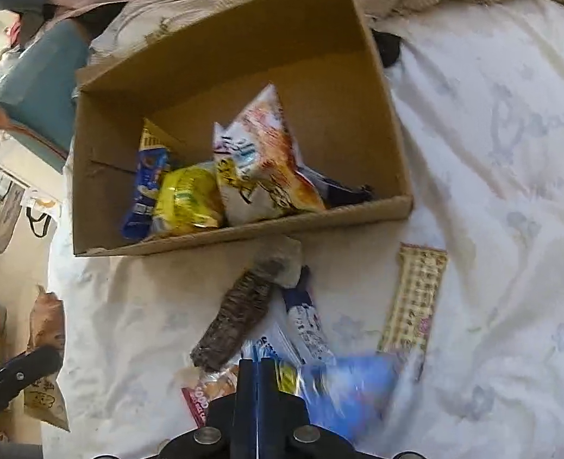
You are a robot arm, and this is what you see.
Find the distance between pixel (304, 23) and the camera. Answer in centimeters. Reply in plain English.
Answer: The camera sees pixel (304, 23) at a depth of 25.8 cm.
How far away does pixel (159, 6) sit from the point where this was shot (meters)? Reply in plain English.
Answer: The camera is separated from pixel (159, 6) by 0.591 m.
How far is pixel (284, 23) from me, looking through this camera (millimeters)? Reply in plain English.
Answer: The depth of pixel (284, 23) is 256 mm.
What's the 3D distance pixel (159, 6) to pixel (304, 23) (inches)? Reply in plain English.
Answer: A straight line from pixel (159, 6) to pixel (304, 23) would be 21.4 in long.
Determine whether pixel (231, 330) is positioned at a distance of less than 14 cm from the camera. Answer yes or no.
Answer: No
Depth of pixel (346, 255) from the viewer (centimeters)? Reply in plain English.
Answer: From where the picture was taken, pixel (346, 255) is about 26.3 cm away.
